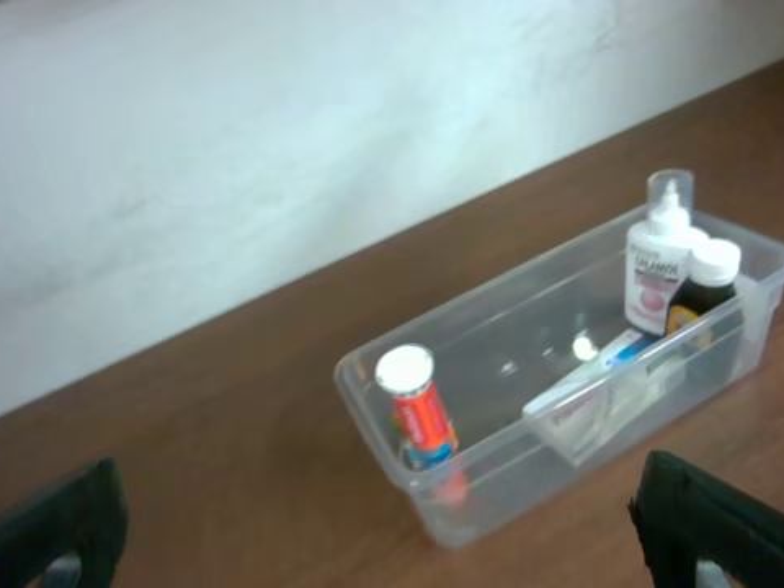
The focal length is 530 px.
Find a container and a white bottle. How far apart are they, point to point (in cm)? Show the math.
Container: at (502, 335), depth ≈ 44.4 cm
White bottle: at (662, 237), depth ≈ 40.9 cm
Difference across the image ≈ 14.1 cm
Depth difference = 44.4 - 40.9 = 3.5 cm
Distance = √(difference across the image² + depth difference²) = √(14.1² + 3.5²) = 14.5 cm
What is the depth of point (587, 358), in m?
0.463
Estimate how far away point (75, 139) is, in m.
0.539
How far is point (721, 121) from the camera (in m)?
0.750
